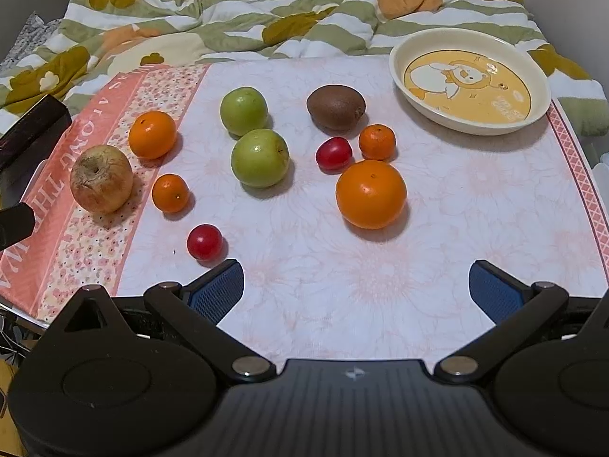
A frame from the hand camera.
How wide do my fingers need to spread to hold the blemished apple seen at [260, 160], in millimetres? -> 54 millimetres wide.
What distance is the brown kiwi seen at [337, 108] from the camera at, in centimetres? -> Maybe 35.2 centimetres.
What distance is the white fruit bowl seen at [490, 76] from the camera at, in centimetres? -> Around 42.8 centimetres.
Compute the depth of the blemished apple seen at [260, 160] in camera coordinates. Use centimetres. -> The camera is 30.2 centimetres from the blemished apple seen at [260, 160].
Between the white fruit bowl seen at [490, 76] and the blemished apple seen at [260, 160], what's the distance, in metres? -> Around 0.313 metres.
